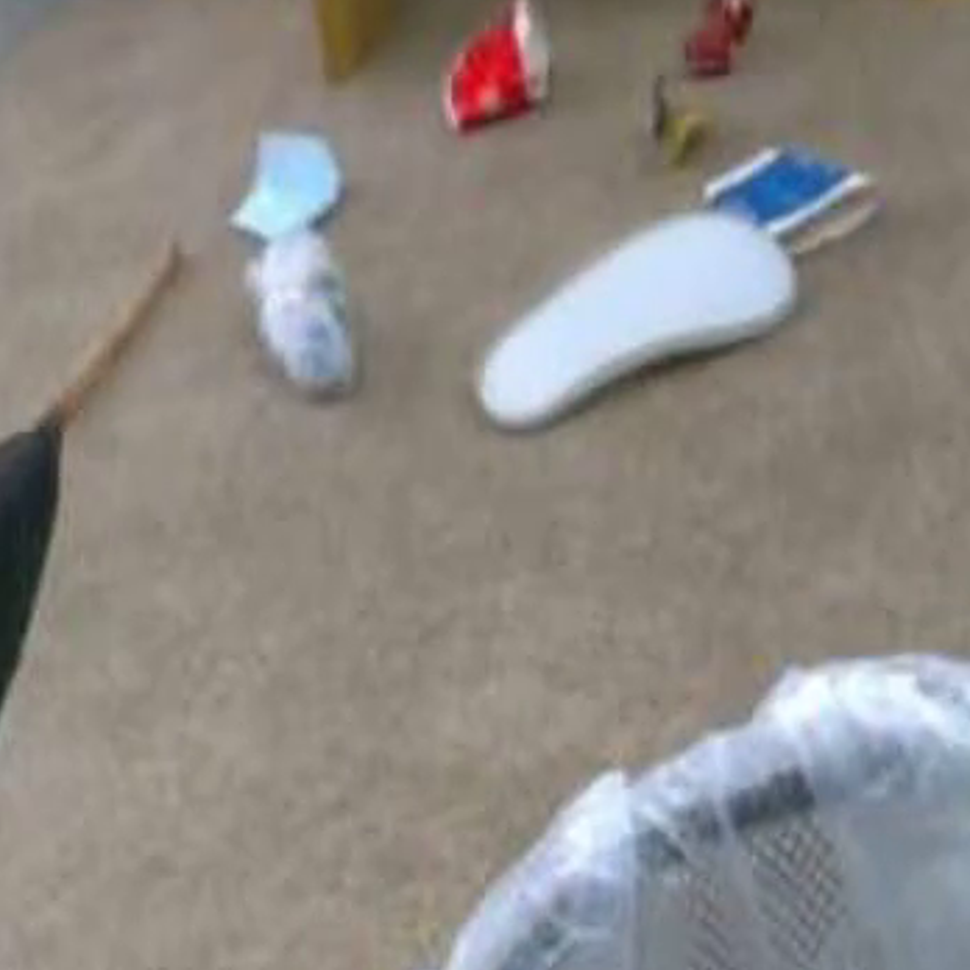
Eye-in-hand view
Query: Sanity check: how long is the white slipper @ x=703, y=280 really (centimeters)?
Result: Maybe 23.6 cm.
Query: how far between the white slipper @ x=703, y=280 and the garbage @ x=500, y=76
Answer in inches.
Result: It's about 18.5 in.
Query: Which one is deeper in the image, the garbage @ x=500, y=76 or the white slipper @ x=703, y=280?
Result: I'd go with the garbage.
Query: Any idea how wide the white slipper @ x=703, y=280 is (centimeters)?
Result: Looks like 8.3 cm.
